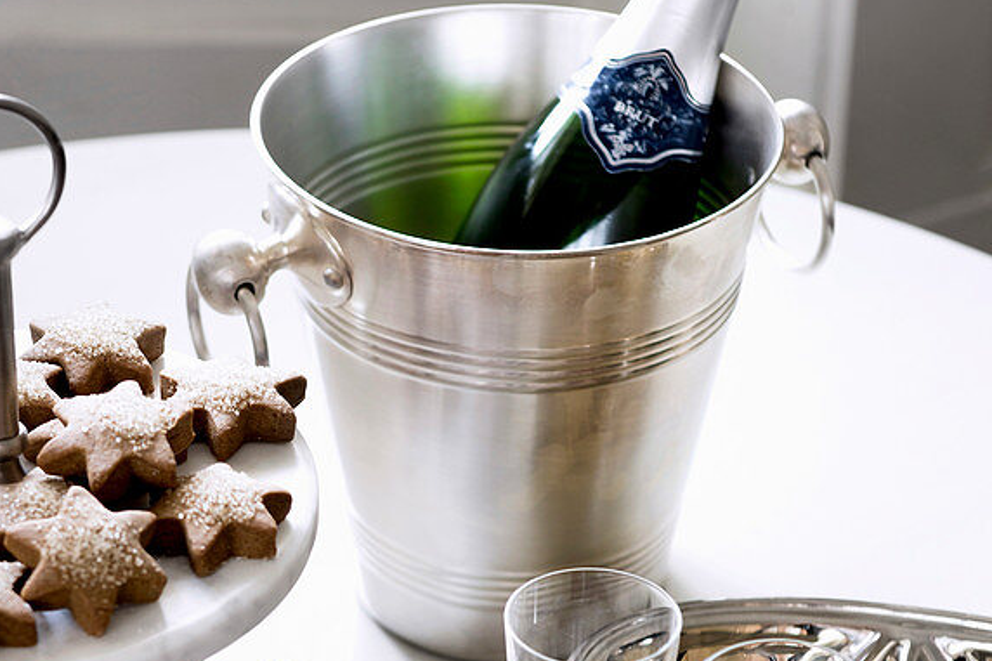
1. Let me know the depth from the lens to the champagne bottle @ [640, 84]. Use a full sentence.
The estimated depth of the champagne bottle @ [640, 84] from the camera is 46.6 in.
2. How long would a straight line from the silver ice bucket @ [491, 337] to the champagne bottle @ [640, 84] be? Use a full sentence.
The estimated distance from the champagne bottle @ [640, 84] to the silver ice bucket @ [491, 337] is 7.2 in.
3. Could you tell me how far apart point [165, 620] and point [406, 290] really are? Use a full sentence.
The straight-line distance between point [165, 620] and point [406, 290] is 8.4 in.
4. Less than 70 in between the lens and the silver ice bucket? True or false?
true
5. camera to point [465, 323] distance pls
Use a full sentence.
Point [465, 323] sits 41.3 in from the camera.
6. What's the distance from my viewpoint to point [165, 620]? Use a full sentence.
Looking through the camera, point [165, 620] is about 34.7 in away.
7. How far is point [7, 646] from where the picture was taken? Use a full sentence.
The depth of point [7, 646] is 34.0 in.
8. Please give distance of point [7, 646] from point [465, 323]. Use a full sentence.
Measured point to point, point [7, 646] and point [465, 323] are 10.0 in apart.
